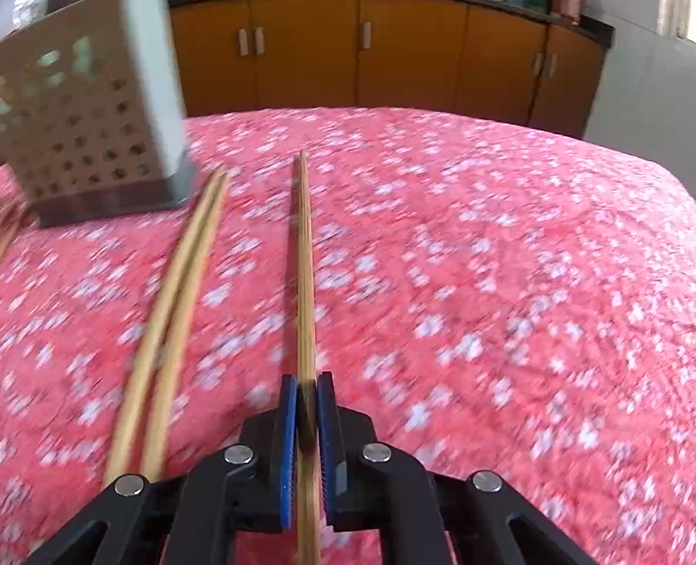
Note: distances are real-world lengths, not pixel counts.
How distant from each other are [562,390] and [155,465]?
0.541ft

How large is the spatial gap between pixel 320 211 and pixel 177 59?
1270 millimetres

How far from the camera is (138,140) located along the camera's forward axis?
0.162m

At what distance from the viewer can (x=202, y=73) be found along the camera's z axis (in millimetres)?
1071

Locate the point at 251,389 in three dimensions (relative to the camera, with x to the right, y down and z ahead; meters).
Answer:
(-0.036, 0.040, 0.126)

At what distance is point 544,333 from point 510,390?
0.039m

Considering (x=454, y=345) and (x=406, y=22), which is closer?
(x=454, y=345)

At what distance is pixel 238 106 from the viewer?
1.205 meters

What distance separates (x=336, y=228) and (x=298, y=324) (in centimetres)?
6.6

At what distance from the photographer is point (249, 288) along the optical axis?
15.9cm

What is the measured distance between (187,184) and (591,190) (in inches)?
12.99

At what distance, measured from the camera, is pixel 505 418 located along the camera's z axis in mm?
122

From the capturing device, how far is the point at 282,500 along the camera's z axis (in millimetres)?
64

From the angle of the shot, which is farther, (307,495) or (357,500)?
(307,495)

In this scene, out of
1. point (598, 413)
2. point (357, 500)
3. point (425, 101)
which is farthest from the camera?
point (425, 101)

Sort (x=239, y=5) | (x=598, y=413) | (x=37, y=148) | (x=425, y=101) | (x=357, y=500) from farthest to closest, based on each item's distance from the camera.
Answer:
(x=425, y=101), (x=239, y=5), (x=37, y=148), (x=598, y=413), (x=357, y=500)

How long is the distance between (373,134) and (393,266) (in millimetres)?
151

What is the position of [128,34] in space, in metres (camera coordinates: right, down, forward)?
(-0.098, -0.119, 0.113)

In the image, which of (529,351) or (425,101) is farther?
(425,101)

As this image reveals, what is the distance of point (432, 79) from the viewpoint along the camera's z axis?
1199 mm

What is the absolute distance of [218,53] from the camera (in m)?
1.029

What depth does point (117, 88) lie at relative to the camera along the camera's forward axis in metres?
0.134

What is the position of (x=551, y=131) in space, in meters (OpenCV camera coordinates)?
(0.980, -0.711, 1.379)
